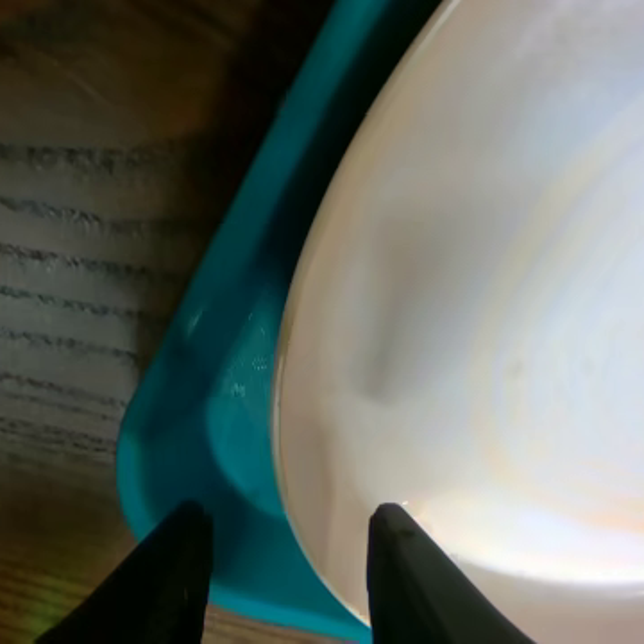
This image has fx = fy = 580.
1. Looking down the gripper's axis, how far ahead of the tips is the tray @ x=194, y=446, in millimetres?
Something like 11 mm.
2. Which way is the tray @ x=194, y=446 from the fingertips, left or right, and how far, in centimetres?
1.6 cm left to line up with the tray @ x=194, y=446.
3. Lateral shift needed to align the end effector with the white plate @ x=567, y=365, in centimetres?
Looks like 4.8 cm right.
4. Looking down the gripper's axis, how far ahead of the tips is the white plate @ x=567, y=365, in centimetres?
Estimated 1.5 cm.
